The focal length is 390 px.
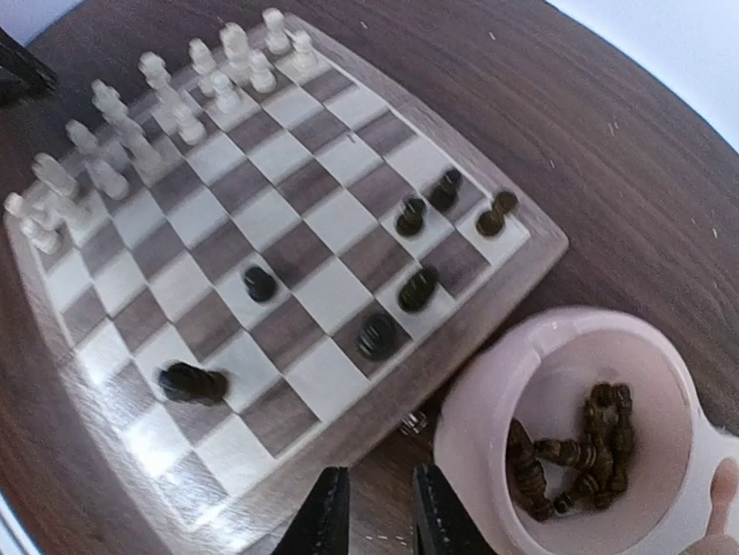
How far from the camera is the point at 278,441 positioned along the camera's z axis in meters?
0.174

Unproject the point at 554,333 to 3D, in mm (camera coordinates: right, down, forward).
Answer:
(90, 29, 181)

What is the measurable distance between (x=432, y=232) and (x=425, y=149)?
5.7 cm

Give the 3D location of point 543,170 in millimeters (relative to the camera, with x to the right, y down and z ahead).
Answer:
(125, -77, 266)

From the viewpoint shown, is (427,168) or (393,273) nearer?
(393,273)

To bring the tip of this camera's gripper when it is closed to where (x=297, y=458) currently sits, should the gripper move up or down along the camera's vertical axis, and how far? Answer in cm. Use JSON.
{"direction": "down", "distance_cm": 3.4}

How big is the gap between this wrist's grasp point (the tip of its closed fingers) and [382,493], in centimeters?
11.7

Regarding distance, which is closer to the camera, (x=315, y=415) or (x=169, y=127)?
(x=315, y=415)

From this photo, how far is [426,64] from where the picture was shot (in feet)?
0.968

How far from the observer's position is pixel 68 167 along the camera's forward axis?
21.8 cm

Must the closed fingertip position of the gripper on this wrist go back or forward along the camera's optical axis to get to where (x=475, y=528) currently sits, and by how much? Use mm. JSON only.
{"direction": "back", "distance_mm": 29}

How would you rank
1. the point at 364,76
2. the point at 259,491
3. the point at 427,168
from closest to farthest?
the point at 259,491, the point at 427,168, the point at 364,76

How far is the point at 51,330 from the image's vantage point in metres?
0.180

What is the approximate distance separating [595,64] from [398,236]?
31.2 centimetres

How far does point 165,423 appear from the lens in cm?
17.1

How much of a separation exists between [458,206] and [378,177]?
5.0 centimetres

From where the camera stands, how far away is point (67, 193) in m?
0.206

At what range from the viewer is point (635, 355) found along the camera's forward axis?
0.186m

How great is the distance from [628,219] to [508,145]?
11.1 cm

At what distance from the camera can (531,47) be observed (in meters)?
0.318

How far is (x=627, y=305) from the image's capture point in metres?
0.234

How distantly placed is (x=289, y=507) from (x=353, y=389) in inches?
2.68

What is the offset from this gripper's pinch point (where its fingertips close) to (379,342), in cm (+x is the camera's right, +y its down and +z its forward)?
(0.0, -2.4, 8.2)

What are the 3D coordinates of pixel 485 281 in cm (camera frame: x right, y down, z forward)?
(6.0, 0.4, 20.7)

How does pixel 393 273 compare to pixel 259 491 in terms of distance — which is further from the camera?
pixel 393 273

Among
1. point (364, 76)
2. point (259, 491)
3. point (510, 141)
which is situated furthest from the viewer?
point (510, 141)

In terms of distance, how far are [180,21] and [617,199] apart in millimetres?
439
